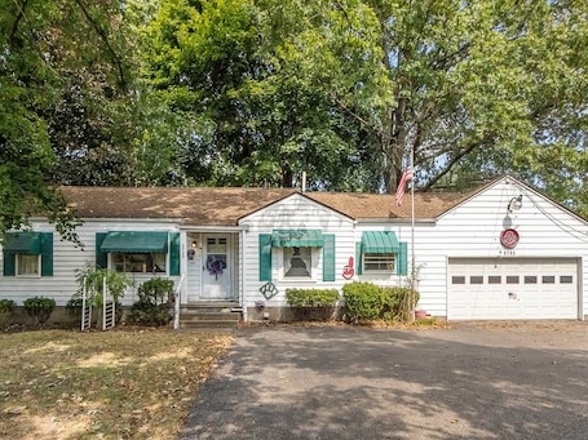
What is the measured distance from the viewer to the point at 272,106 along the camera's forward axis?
19259 millimetres

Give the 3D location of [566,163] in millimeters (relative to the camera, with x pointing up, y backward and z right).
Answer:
(1965, -15316, 9490)

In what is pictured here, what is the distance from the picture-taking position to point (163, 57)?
2038 centimetres

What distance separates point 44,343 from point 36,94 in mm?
5925

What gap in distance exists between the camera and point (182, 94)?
19300mm

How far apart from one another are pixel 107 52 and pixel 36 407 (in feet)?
21.9

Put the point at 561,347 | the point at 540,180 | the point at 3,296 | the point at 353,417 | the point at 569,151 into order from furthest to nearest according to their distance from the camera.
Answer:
1. the point at 540,180
2. the point at 569,151
3. the point at 3,296
4. the point at 561,347
5. the point at 353,417

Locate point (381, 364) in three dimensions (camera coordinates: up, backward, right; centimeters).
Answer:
(-240, -706, 145)

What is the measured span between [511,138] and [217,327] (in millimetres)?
11722

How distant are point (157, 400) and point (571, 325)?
11870 mm

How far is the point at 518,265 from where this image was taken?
44.0 ft

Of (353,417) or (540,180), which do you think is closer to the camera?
(353,417)

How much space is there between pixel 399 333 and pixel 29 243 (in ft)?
33.6

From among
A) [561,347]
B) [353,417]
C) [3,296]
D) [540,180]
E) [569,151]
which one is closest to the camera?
[353,417]

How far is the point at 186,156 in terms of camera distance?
20132 millimetres

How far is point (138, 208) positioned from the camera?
42.8 ft

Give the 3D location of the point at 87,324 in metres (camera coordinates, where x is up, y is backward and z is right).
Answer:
(-2.80, -11.22, -5.53)

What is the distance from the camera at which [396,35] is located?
16.7m

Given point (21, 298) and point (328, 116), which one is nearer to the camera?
point (21, 298)

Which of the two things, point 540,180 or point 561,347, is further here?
point 540,180

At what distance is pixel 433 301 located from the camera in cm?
1298

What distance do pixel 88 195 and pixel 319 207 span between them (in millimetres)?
7485

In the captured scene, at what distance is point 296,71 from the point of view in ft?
60.0
